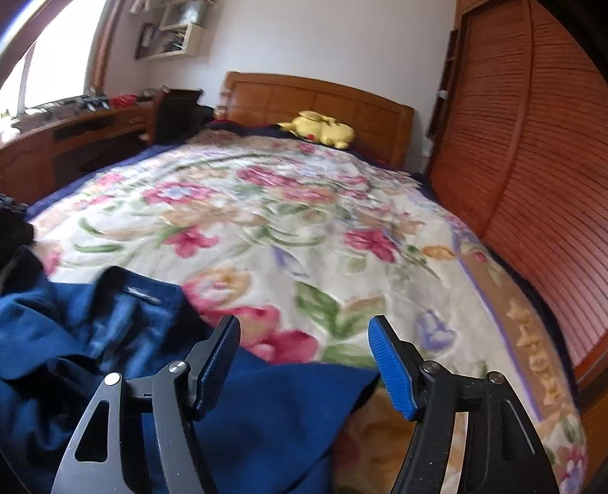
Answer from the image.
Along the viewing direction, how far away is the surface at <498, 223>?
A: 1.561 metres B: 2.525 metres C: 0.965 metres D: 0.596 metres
D
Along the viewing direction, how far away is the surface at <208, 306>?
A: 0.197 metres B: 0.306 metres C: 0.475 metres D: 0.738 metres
B
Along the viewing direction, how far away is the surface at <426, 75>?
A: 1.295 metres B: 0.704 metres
A
